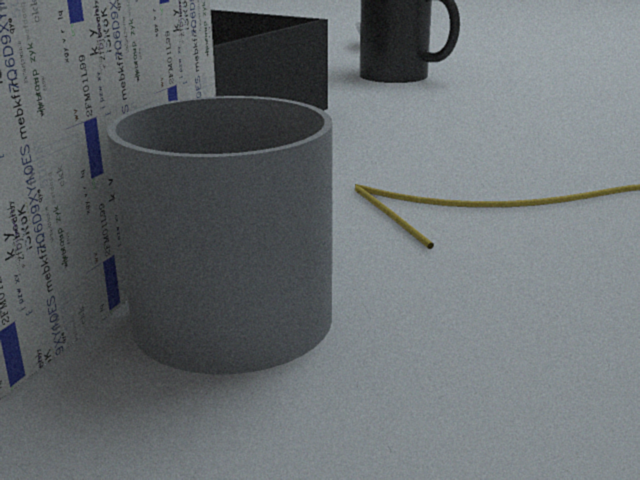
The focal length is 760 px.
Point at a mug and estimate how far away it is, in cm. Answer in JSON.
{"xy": [225, 230], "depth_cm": 26.5}
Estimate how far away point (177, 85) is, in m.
0.35
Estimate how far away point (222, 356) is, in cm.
28.6
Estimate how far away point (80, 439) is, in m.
0.26
